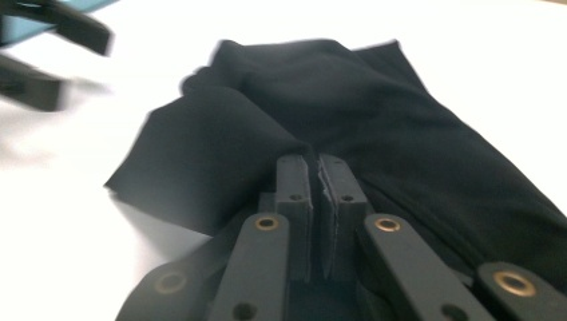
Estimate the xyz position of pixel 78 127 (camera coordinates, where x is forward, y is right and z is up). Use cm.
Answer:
(21.2, -15.0, 2.5)

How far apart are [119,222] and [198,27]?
21.2 centimetres

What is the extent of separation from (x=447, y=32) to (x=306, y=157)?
21.7cm

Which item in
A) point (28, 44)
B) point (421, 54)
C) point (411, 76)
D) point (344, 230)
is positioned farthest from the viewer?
point (28, 44)

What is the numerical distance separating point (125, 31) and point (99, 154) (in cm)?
17.1

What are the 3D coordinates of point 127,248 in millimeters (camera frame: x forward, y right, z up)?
(151, -81, -46)

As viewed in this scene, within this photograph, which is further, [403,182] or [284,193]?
[403,182]

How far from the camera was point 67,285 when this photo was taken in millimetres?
142

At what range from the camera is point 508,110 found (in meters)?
0.190

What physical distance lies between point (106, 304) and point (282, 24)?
0.854ft

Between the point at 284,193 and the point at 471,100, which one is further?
the point at 471,100

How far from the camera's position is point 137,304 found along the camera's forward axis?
0.166 feet

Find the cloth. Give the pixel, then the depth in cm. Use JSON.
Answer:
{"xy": [375, 94], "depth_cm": 16.5}

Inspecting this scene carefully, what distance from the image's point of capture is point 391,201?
0.126 metres

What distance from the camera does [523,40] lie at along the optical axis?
23.5 centimetres

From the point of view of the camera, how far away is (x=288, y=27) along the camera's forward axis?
0.906 ft

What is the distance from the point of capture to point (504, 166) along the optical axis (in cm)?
13.8

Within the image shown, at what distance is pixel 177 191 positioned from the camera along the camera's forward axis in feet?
0.424
